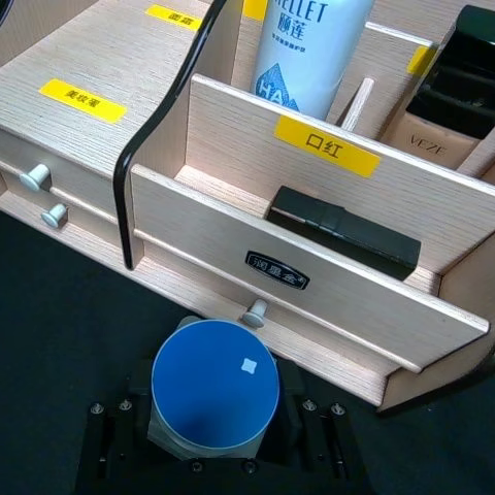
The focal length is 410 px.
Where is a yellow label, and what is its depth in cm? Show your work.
Position in the image: (299, 134)
Opposite edges: (276, 124), (375, 168)
Size in pixels = sqrt((375 - 276)^2 + (168 - 124)^2) = 108 px
Actual size ≈ 5.0 cm
Distance from the camera = focal length * actual size / size in pixels = 410 * 5.0 / 108 = 19.0 cm
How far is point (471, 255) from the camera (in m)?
0.19
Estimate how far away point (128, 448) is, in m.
0.12
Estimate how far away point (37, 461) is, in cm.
19.5
